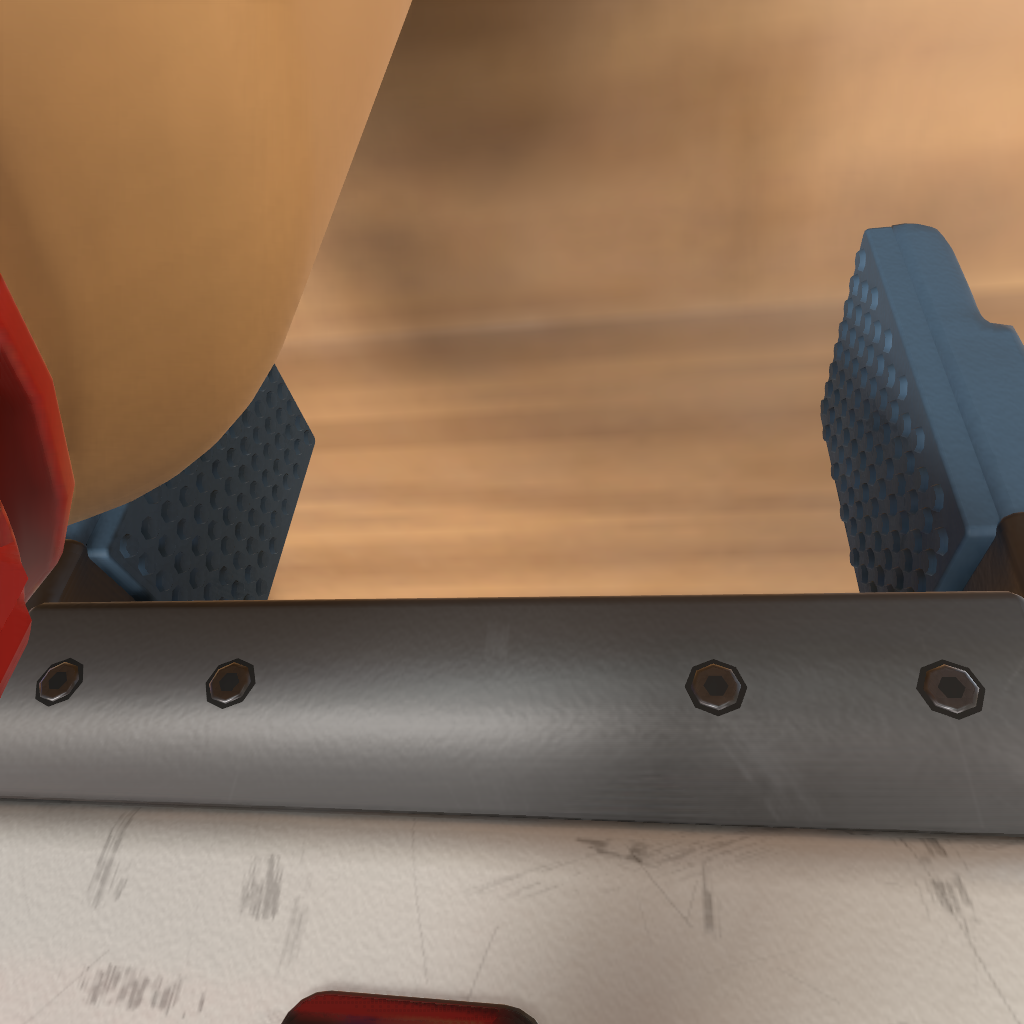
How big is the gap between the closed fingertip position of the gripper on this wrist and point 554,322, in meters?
0.05

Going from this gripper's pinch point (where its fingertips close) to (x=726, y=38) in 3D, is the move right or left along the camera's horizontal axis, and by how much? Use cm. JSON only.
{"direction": "right", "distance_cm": 3.0}

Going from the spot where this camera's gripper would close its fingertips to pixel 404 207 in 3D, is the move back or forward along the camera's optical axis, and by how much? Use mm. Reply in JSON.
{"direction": "forward", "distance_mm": 22}

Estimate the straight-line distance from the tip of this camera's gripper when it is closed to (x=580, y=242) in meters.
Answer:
0.04

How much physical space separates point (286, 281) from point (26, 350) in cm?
1.8

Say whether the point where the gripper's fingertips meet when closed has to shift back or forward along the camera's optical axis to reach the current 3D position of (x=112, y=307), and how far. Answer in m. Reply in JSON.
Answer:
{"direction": "back", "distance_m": 0.093}

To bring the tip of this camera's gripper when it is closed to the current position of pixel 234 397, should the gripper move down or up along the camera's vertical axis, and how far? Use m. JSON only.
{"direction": "down", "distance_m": 0.020}

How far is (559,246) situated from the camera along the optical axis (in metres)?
0.15

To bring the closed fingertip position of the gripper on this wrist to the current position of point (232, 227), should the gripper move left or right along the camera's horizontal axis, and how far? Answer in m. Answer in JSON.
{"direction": "left", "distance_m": 0.019}

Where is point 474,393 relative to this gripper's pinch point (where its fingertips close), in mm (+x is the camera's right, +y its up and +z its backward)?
(-14, 3, -63)

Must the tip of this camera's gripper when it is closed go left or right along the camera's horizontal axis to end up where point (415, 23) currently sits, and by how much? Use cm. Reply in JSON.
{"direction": "left", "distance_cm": 2.1}

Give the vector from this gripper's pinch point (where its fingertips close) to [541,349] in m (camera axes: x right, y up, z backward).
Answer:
(0.002, 0.011, -0.049)

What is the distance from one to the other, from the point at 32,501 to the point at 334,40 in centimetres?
2.8

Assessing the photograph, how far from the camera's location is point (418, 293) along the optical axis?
0.549 feet

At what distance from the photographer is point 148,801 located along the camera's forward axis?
6.5cm

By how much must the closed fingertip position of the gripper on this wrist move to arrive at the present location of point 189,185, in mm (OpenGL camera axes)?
(-19, -12, 94)

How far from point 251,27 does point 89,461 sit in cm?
2.5

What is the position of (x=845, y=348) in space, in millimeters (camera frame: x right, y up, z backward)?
(51, 25, -117)

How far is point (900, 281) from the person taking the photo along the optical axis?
0.320ft

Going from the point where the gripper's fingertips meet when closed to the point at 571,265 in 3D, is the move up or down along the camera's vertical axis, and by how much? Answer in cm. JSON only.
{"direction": "up", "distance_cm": 2.4}
